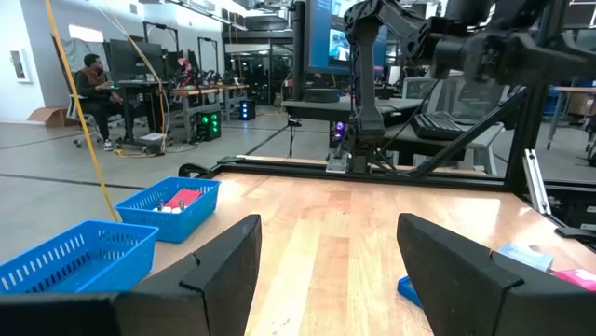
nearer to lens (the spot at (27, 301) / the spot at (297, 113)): The spot at (27, 301).
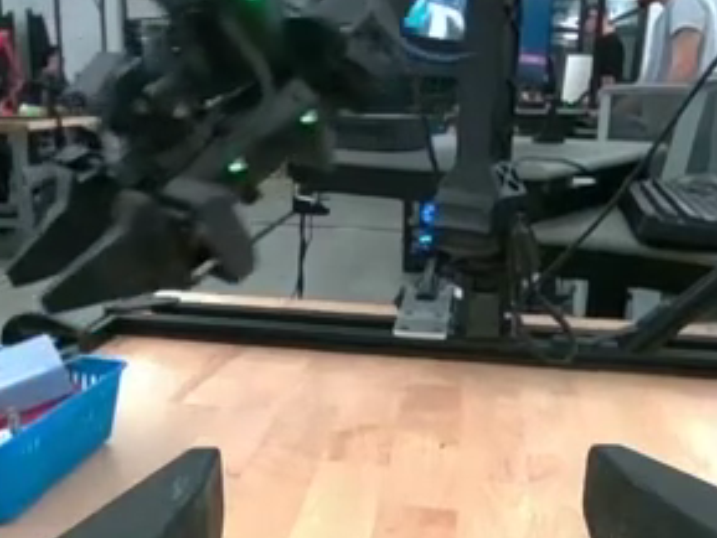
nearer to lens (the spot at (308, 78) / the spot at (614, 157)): The spot at (308, 78).
